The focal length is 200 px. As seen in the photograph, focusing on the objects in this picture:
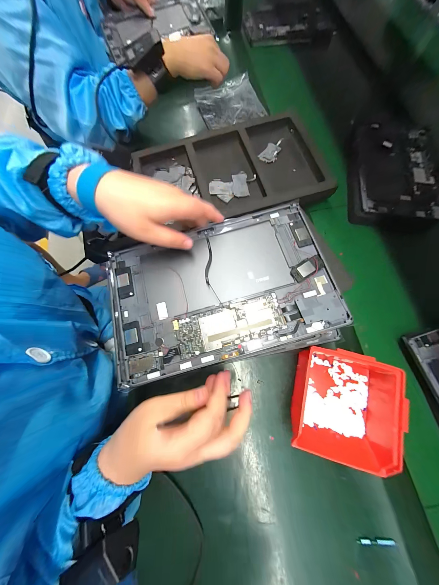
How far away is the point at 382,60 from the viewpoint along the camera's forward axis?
773 millimetres

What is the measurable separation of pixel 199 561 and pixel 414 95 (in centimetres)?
144.6

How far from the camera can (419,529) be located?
263mm

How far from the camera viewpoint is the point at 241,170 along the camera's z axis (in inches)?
16.28

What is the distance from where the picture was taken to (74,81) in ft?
1.208

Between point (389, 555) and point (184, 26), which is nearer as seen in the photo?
point (389, 555)

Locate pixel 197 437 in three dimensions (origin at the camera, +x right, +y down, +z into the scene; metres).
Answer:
(-0.018, 0.119, 0.166)

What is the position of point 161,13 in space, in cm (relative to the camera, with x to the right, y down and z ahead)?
(-14.3, -68.7, 49.6)

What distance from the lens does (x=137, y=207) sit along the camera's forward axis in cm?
19.7

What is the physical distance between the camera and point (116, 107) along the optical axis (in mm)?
395

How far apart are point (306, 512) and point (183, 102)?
851mm

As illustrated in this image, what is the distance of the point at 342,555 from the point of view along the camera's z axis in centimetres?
26.5

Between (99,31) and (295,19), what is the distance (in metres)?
0.565

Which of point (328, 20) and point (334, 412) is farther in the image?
point (328, 20)

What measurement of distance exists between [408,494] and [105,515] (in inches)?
15.31

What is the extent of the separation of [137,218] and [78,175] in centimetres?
6.9

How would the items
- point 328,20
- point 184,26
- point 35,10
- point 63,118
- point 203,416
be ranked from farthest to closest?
point 328,20, point 184,26, point 63,118, point 35,10, point 203,416

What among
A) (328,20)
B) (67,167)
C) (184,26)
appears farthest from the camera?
(328,20)

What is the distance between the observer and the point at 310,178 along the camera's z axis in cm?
39.0

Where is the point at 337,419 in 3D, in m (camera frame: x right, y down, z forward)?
(0.175, 0.188, 0.299)

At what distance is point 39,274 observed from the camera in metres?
0.232

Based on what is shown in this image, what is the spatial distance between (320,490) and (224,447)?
0.786 feet

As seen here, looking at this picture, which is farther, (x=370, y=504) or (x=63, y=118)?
(x=63, y=118)
